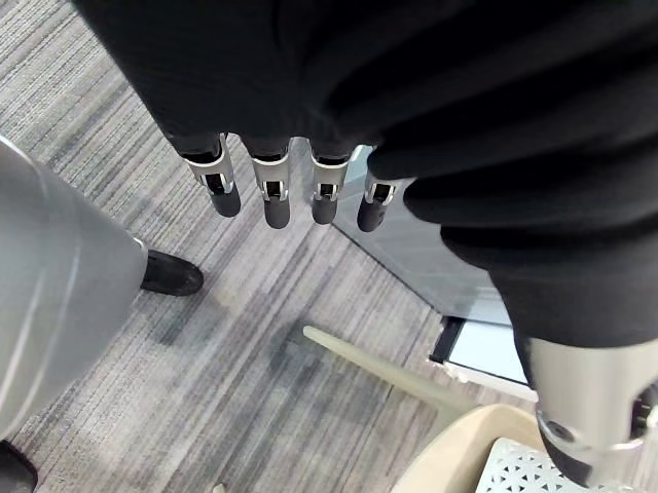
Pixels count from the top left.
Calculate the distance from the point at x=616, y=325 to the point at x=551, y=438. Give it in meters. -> 0.099 meters
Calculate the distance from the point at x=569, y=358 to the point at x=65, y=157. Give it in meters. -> 0.682 meters
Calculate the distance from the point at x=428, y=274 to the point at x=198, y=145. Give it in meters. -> 0.720 meters
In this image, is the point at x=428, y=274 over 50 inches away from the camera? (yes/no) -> no
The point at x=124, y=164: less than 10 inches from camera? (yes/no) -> no
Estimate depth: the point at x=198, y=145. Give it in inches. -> 4.0 inches
